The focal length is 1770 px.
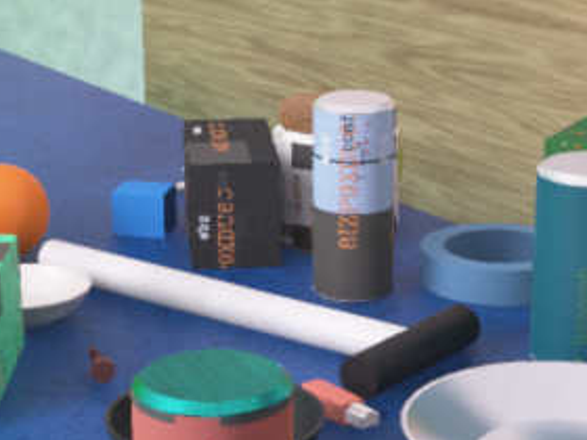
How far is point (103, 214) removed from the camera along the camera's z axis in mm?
1361

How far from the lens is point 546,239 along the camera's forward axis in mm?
1026

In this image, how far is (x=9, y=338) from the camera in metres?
1.038

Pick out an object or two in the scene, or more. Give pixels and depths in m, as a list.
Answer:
- box (231,193): 1.217 m
- hammer (284,317): 1.084 m

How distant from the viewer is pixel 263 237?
122.9 cm

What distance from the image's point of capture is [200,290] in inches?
44.30

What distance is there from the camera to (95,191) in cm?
142.3
